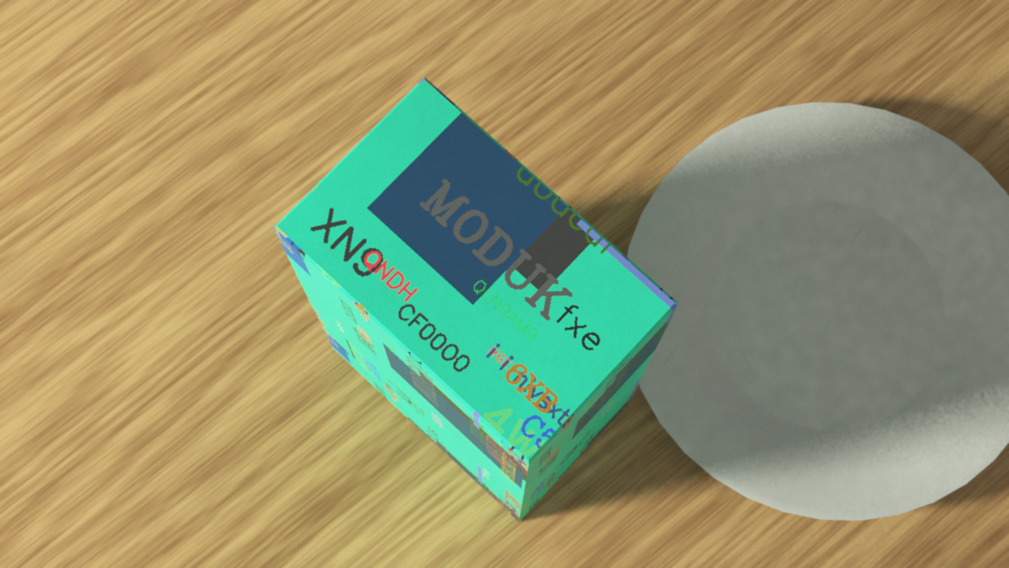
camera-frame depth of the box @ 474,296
Maybe 431 mm.
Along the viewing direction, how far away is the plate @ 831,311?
That's 599 mm.
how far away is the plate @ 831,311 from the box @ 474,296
They're about 212 mm apart.
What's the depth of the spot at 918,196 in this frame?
It's about 603 mm away.
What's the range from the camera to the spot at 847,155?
604 mm or so.
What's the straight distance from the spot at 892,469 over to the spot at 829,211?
Roughly 99 mm in a straight line.
